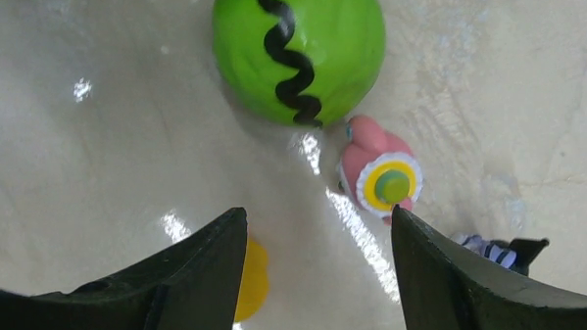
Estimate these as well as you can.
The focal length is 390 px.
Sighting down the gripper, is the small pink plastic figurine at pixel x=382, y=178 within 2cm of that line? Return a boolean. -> false
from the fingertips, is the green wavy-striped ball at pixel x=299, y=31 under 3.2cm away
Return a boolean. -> false
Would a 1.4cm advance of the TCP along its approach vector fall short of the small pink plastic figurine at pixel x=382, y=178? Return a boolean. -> true
